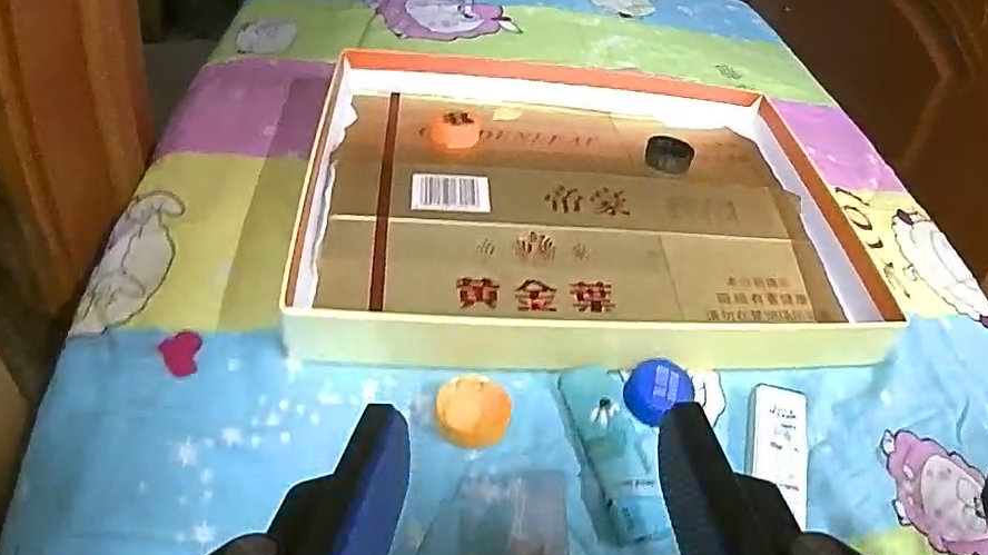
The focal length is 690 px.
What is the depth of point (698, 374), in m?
0.311
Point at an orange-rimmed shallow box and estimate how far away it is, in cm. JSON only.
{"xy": [493, 216], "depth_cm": 36.2}
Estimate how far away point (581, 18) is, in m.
0.608
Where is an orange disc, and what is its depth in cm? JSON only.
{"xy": [468, 407], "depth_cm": 26.7}
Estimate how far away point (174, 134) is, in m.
0.376
